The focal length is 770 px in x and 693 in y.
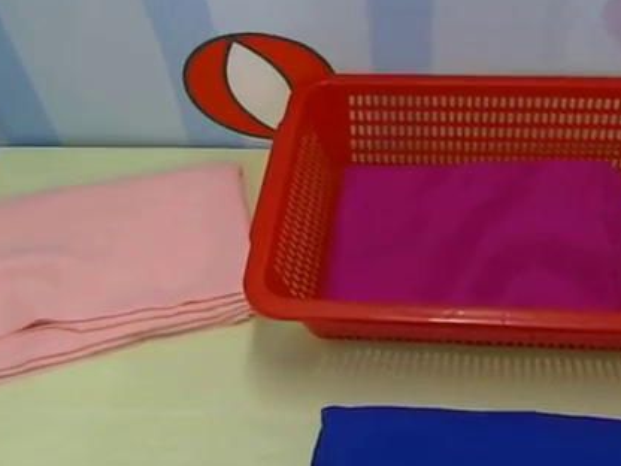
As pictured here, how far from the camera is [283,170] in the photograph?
0.600 m

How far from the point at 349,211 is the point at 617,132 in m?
0.259

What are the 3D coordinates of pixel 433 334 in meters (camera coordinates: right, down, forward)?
(0.083, 0.074, 0.532)

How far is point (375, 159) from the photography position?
69.3 cm

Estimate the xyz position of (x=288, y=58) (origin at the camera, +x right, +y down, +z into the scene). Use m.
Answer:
(-0.020, -0.169, 0.665)

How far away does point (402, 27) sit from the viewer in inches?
24.40

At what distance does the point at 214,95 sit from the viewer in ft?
2.326

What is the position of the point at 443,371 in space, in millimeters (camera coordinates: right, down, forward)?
(101, 113, 596)

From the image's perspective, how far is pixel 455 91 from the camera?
661 mm

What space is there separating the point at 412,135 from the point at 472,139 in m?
0.054

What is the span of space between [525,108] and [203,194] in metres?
0.304

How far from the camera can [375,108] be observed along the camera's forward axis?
27.08 inches

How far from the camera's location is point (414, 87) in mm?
665

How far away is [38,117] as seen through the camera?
759mm

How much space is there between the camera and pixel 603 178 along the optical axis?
2.123 ft
